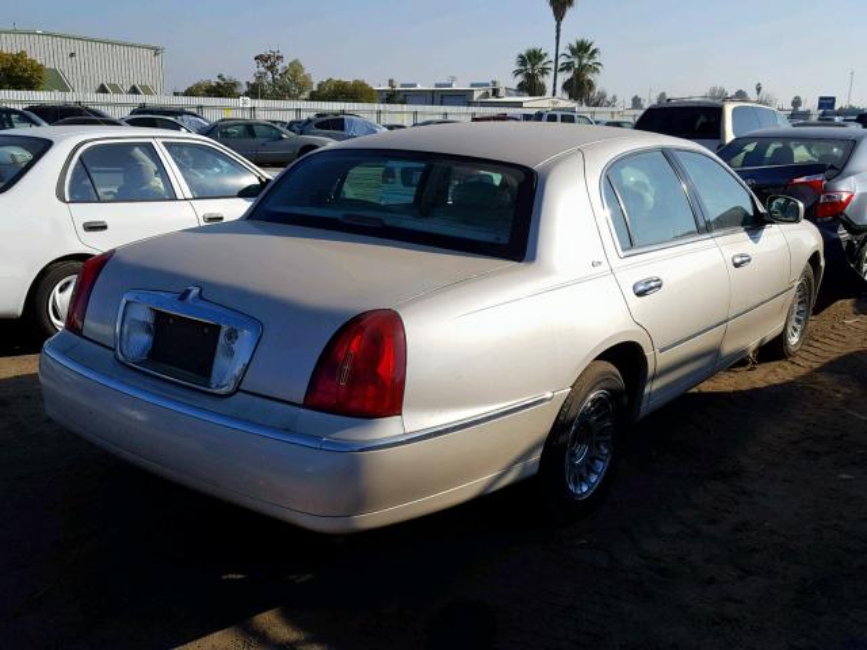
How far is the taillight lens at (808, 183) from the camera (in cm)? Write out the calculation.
Opposite edges: (788, 184), (823, 184)
True span: about 30.5 cm
Span in the image = 823 - 788 = 35 px
Focal length: about 890 px
Distance from the camera = focal length * true span / span in the image = 890 * 30.5 / 35 = 775.6 cm
